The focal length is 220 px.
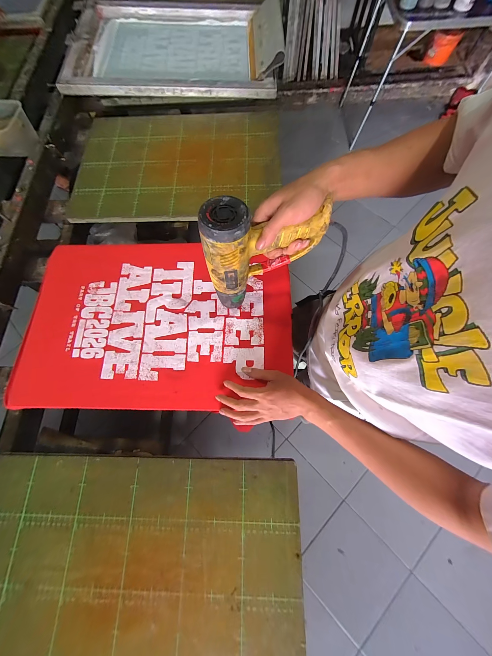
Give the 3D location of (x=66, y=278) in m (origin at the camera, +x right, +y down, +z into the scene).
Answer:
(-0.444, -0.125, 0.550)

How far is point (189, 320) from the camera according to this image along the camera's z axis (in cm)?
51.3

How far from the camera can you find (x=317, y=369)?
520mm

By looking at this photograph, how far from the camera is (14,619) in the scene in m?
0.374

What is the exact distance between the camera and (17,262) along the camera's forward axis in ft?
1.811

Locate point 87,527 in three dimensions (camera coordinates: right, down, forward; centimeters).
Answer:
(-28.5, 35.7, 40.6)

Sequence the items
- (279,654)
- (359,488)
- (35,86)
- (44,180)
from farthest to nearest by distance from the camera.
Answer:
(359,488), (35,86), (44,180), (279,654)

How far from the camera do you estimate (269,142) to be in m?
0.665

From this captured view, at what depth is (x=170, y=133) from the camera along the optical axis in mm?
681

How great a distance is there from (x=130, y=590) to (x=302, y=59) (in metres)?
3.152

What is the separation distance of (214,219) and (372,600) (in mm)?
1757

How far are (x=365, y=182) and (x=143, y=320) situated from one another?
0.494m

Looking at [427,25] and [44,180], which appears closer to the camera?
[44,180]

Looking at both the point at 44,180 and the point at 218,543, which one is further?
the point at 44,180

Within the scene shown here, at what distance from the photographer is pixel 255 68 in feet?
2.277

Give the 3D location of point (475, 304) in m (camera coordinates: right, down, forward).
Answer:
(0.175, -0.018, 0.172)

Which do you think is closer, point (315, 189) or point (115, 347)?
point (315, 189)

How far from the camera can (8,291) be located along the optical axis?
54.2cm

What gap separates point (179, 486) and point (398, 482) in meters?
0.361

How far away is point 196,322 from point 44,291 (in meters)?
0.395

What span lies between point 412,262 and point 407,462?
282 millimetres

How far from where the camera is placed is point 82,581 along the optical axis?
388mm

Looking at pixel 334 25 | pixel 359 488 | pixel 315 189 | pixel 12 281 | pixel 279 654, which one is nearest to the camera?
pixel 315 189
